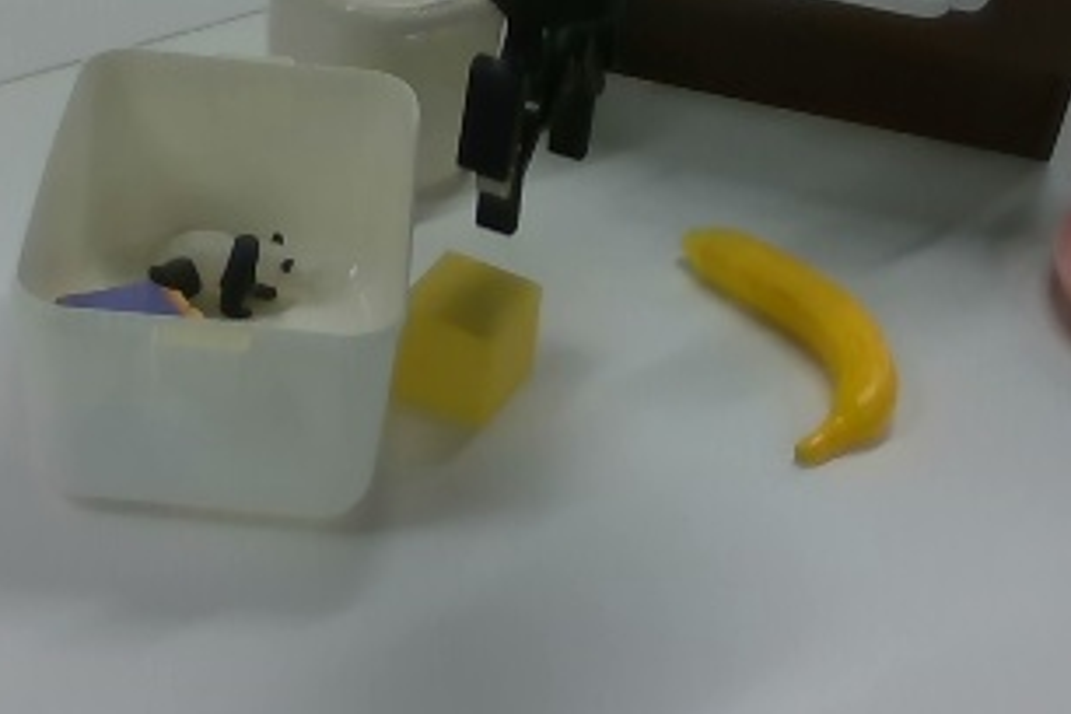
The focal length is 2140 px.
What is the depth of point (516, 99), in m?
1.014
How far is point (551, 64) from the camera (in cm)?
104.7
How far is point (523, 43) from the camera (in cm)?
103.5
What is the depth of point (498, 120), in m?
1.020
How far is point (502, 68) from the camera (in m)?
1.013
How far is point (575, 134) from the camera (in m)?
1.142
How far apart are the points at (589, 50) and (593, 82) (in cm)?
4.2
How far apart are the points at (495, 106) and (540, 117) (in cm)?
3.2
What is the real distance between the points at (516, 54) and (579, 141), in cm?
12.6
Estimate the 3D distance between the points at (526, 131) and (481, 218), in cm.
5.3
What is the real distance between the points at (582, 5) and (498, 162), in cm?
8.5
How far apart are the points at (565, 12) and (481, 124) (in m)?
0.067
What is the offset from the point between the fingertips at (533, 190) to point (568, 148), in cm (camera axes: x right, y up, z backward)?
2.1, 2.2, -3.2
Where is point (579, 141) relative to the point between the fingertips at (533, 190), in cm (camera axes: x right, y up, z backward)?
2.6, 2.6, -2.7
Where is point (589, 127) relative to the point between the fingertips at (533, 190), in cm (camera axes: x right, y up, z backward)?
3.1, 3.3, -2.0
